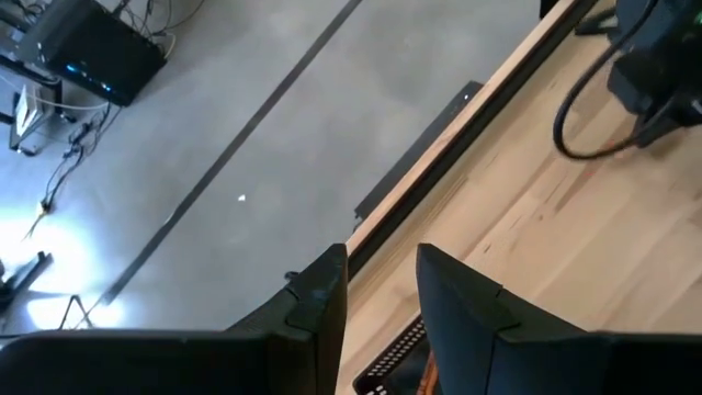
What's the distance between the surface at [35, 145] and the surface at [194, 41], in metres? Return JSON.
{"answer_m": 1.80}
Checking: how far is the surface at [201, 24] from my camera right now, in metres? Return JSON.
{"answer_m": 2.52}
What's the distance from my viewpoint to the surface at [61, 121], in metres? Return JSON.
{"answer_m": 2.95}
Estimate how far from the lens the surface at [204, 49] is. [metres] Return JSON.
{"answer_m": 2.41}
Which would the camera see as farther away: the surface at [43, 305] or the surface at [35, 145]? Return JSON.
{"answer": "surface at [35, 145]"}
